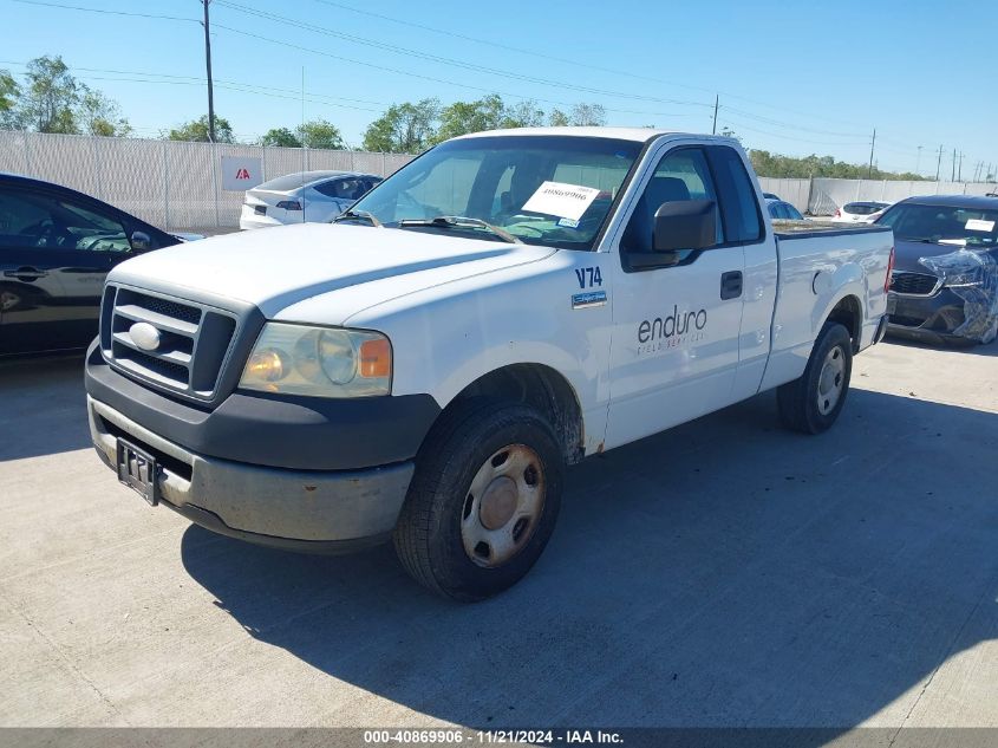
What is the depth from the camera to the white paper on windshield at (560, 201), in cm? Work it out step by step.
Edge pixels: (520, 208), (599, 191)
True size parallel to the image plane ≈ 39.1 cm
Apparent size = √((599 − 520)² + (208 − 191)²) = 81 px
Focal length ≈ 840 px
Depth = focal length × true size ÷ apparent size = 840 × 39.1 ÷ 81 = 405.5 cm
